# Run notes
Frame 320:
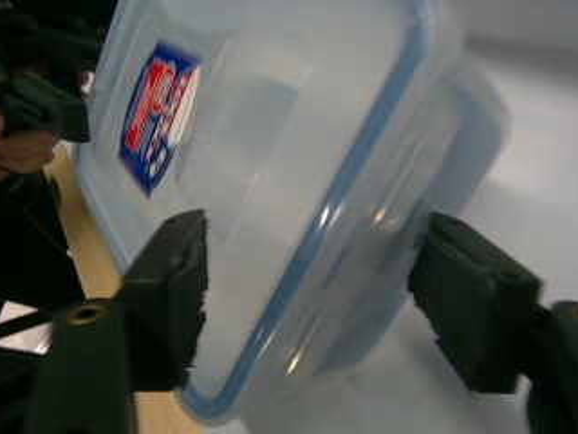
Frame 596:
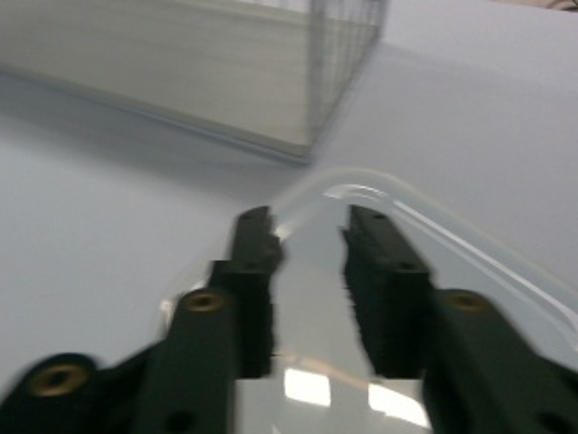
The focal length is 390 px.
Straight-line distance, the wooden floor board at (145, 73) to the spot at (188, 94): 47 millimeters.
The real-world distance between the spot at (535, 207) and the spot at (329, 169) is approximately 120 millimeters.
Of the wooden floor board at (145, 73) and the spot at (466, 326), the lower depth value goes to the spot at (466, 326).
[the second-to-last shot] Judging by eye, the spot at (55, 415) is 51 millimeters from the camera.
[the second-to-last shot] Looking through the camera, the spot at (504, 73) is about 176 millimeters away.
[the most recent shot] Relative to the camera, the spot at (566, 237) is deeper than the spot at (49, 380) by 159 millimeters.
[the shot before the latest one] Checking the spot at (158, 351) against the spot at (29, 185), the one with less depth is the spot at (158, 351).
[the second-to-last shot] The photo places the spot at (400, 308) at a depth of 151 millimeters.
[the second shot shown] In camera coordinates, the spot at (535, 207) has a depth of 229 millimeters.
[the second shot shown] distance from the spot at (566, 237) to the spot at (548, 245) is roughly 12 millimeters
